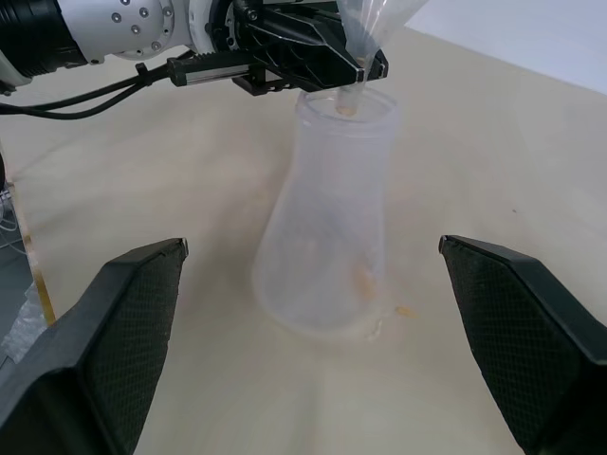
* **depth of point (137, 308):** 70 mm
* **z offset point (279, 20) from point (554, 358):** 109 mm
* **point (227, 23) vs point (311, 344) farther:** Point (311, 344)
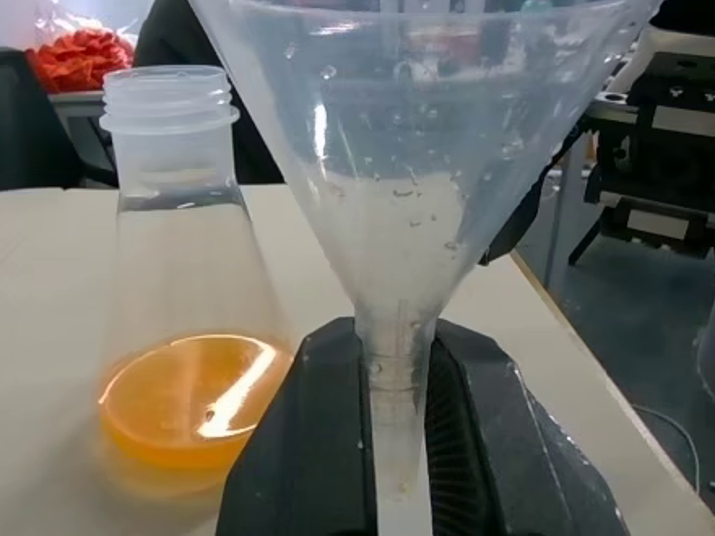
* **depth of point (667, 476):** 286 mm
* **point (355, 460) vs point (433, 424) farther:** Point (433, 424)
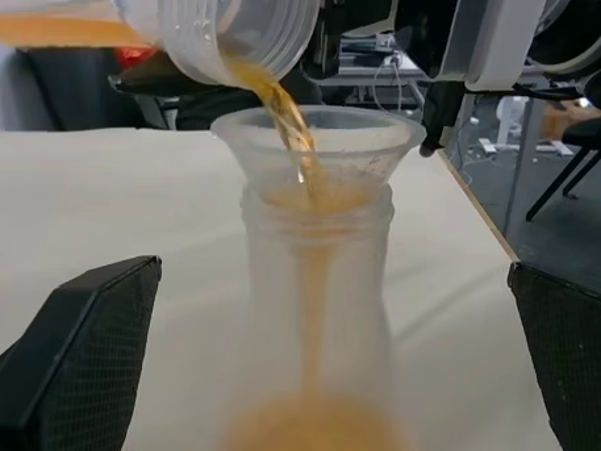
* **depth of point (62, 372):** 60 mm
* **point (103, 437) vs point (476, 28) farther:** Point (476, 28)
